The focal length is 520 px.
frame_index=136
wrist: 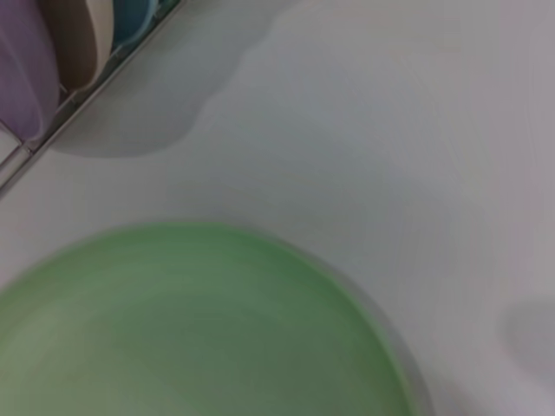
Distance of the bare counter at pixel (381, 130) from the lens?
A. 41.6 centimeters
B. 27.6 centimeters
B. 27.6 centimeters
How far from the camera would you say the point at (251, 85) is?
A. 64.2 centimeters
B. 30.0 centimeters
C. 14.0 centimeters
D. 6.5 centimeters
B. 30.0 centimeters
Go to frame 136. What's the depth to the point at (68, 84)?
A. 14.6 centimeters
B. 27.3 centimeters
B. 27.3 centimeters
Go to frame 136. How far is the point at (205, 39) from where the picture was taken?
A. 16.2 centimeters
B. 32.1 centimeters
B. 32.1 centimeters
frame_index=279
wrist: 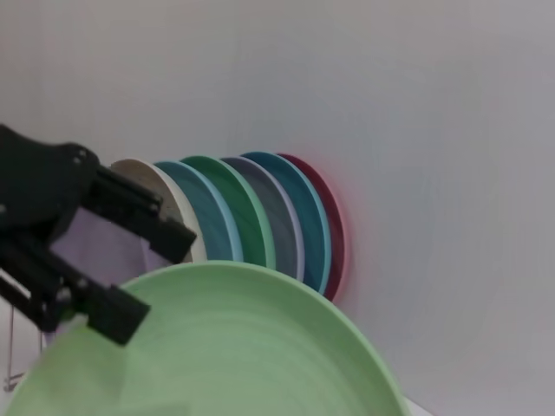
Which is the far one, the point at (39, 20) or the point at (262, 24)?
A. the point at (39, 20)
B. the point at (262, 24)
A. the point at (39, 20)
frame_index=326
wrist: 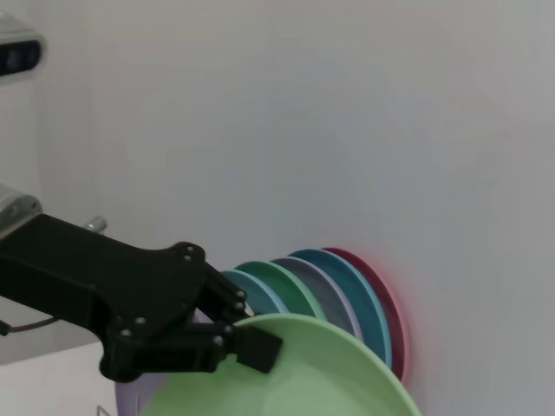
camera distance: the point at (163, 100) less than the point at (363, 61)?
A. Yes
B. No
B. No
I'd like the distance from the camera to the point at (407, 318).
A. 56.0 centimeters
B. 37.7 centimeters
A. 56.0 centimeters
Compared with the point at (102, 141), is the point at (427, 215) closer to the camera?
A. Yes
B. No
A. Yes
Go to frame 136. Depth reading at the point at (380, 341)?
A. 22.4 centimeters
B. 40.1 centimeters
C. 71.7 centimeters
A. 22.4 centimeters
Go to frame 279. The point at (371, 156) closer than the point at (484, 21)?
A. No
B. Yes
A. No
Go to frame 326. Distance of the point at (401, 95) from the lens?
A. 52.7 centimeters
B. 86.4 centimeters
A. 52.7 centimeters
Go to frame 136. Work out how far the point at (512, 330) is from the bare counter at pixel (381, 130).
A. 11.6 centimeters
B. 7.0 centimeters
A. 11.6 centimeters
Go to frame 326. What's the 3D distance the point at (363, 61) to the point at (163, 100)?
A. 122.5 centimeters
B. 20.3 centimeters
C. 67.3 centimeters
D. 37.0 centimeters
D. 37.0 centimeters
